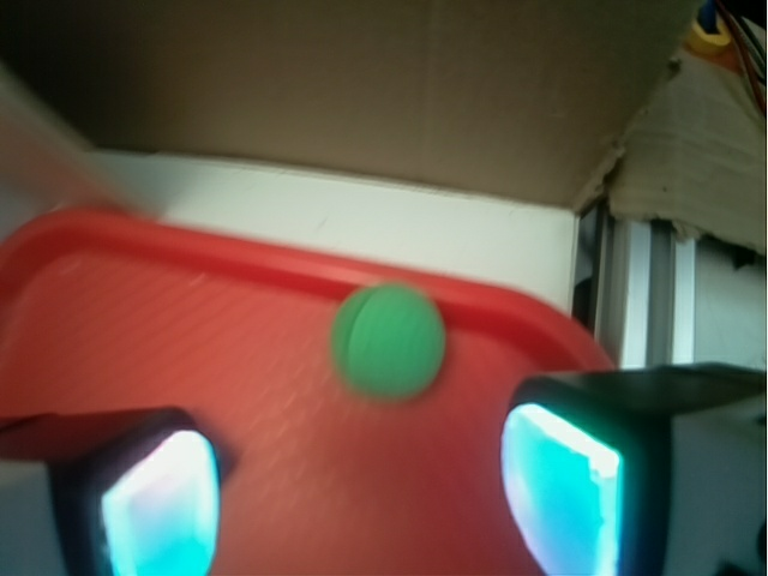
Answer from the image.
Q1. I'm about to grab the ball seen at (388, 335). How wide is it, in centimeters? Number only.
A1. 3.8

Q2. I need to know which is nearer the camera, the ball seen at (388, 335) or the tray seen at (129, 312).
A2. ball

